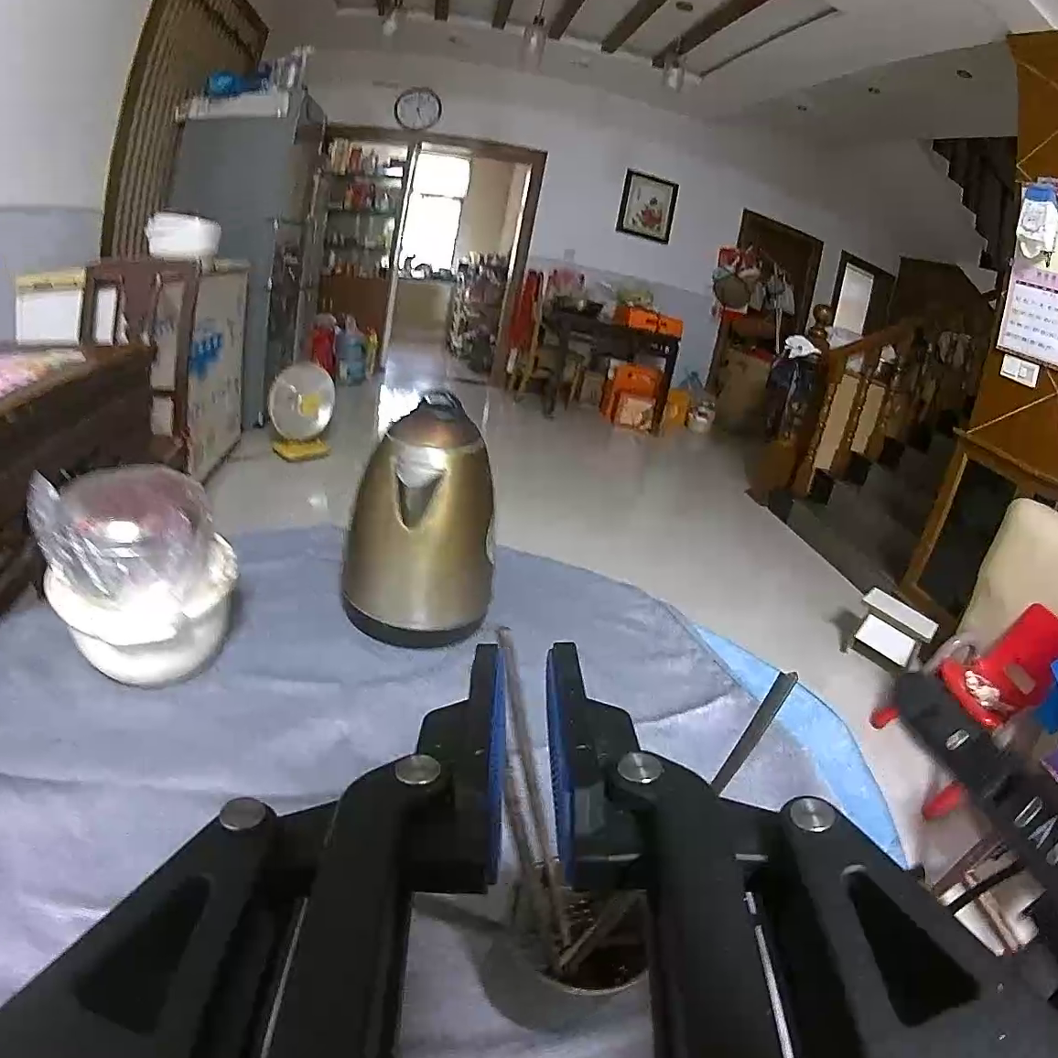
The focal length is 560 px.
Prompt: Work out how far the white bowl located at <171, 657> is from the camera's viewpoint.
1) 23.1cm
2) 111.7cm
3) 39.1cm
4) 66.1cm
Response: 3

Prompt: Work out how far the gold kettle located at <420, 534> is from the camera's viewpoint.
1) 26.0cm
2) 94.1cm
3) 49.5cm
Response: 3

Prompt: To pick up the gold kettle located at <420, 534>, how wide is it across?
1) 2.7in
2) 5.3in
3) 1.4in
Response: 2

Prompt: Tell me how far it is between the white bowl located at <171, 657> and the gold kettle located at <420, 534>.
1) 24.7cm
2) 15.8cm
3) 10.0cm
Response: 1

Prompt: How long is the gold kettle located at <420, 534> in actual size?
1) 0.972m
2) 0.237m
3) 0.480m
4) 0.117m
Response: 2

